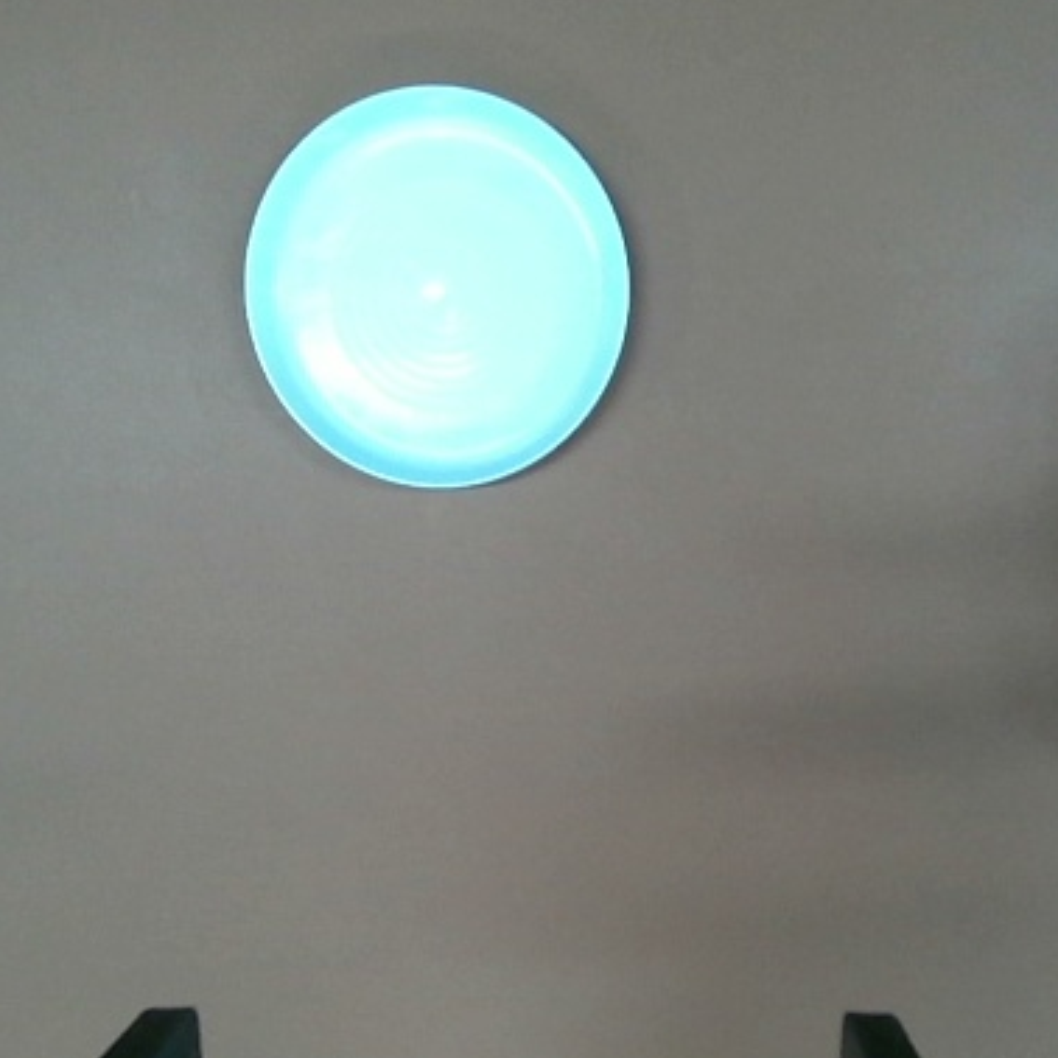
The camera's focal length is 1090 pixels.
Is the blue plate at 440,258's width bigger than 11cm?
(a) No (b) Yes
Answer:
b
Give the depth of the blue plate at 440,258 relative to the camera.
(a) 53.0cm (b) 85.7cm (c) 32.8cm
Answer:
a
